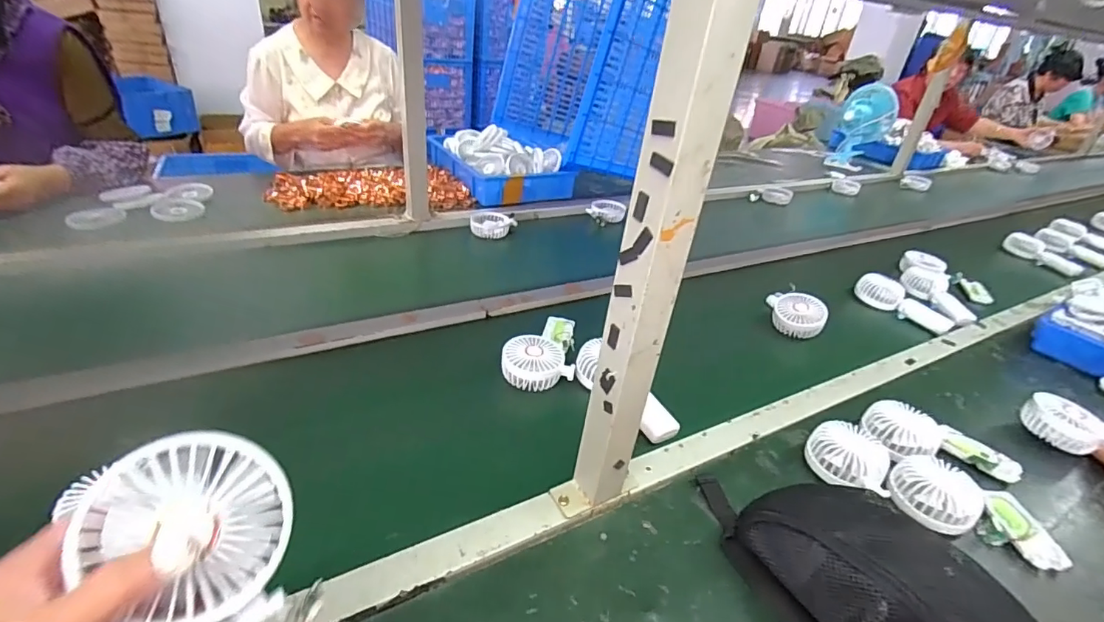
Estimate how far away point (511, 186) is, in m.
1.290
